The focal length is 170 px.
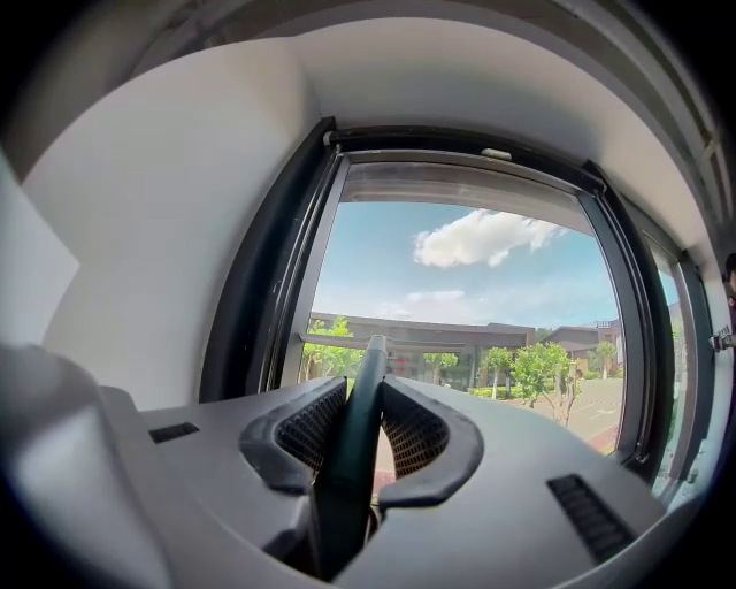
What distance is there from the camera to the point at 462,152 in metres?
0.304

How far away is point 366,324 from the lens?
0.301 metres

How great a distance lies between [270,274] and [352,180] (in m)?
0.355

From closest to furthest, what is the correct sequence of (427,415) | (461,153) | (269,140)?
1. (427,415)
2. (269,140)
3. (461,153)

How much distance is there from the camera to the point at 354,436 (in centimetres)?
7.2

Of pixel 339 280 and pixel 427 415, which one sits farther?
pixel 339 280

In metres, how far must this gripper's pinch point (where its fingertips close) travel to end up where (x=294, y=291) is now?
0.190

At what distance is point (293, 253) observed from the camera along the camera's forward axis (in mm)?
254

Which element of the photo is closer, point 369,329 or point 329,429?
point 329,429

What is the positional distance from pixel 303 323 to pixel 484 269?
351mm

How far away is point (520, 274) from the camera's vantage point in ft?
0.921

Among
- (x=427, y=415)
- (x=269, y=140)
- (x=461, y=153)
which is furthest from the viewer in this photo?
(x=461, y=153)

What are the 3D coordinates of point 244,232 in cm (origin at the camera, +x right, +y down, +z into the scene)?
(-18.9, -9.4, 23.5)

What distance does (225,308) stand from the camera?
0.653ft

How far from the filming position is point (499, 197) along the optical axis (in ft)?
1.150

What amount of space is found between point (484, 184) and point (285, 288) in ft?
1.775

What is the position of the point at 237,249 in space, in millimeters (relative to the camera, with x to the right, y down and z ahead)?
(-193, -66, 227)

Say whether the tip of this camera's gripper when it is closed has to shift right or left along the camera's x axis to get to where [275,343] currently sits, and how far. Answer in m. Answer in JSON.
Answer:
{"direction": "left", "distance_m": 0.116}

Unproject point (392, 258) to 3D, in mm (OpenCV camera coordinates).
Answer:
(56, -68, 337)

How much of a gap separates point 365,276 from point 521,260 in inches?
13.14

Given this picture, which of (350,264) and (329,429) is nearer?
(329,429)

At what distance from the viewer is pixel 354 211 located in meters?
0.391

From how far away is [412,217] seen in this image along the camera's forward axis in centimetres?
36.4

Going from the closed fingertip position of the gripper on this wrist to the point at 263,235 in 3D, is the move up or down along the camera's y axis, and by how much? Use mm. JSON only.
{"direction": "up", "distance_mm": 141}

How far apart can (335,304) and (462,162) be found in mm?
512

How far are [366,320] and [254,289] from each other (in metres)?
0.186

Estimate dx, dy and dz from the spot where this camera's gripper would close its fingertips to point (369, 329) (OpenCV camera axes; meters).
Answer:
(0.016, 0.012, 0.192)
